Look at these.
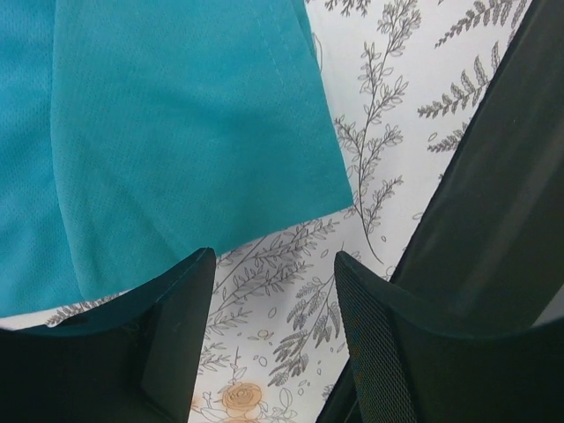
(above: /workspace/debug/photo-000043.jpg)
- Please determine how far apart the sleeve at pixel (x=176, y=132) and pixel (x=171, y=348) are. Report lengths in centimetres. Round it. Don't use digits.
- nine centimetres
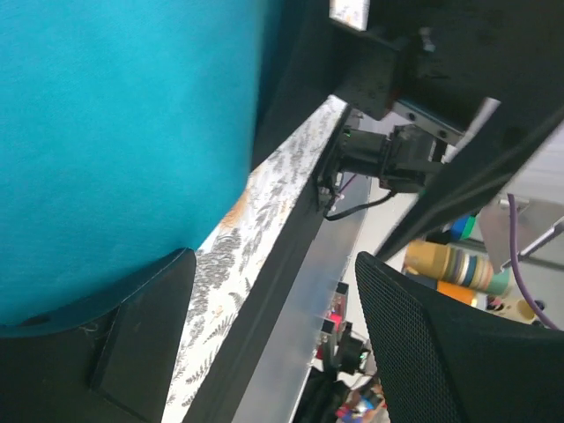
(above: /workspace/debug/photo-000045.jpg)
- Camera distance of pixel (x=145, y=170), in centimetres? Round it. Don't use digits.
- fourteen centimetres
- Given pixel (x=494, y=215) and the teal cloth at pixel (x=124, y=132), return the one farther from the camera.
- pixel (x=494, y=215)
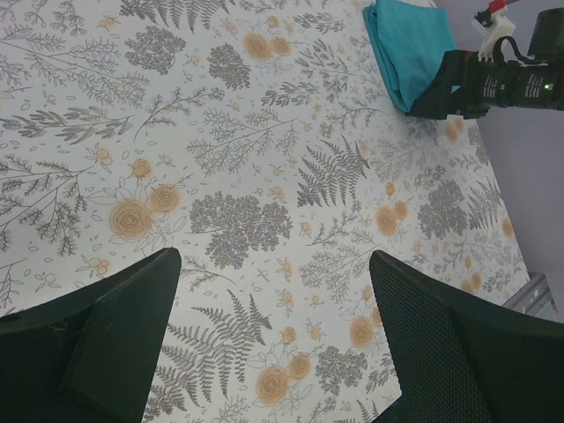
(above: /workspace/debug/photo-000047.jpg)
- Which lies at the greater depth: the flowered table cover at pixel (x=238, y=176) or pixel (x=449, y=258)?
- pixel (x=449, y=258)
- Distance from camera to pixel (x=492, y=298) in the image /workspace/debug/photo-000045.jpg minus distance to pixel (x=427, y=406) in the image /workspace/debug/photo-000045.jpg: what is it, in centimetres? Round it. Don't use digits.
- two hundred forty-six centimetres
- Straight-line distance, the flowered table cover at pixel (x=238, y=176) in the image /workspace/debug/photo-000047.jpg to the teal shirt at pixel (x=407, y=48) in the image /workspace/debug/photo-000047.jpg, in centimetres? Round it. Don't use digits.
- forty-two centimetres
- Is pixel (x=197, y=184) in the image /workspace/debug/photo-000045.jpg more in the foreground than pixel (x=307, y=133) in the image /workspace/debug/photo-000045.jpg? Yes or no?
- yes
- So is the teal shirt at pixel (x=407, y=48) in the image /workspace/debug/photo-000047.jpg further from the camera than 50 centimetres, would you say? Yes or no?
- yes
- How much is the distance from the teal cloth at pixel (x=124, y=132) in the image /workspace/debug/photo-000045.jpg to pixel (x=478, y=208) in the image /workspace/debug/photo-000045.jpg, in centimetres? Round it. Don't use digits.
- seventeen centimetres
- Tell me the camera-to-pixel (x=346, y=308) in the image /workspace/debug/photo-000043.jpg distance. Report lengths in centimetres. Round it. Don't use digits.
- twelve centimetres
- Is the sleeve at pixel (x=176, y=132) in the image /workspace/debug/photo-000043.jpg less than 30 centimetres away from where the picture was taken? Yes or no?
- yes
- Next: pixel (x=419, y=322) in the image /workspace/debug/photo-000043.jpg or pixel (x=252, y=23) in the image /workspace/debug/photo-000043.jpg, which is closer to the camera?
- pixel (x=419, y=322) in the image /workspace/debug/photo-000043.jpg
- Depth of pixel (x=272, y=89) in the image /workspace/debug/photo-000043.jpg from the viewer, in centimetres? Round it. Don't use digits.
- fourteen centimetres
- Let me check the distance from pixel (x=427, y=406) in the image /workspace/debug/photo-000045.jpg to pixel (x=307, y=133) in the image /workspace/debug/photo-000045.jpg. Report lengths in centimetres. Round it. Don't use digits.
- thirty-two centimetres
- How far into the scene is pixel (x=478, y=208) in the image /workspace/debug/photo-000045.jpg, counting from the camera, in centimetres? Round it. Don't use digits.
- seventeen centimetres
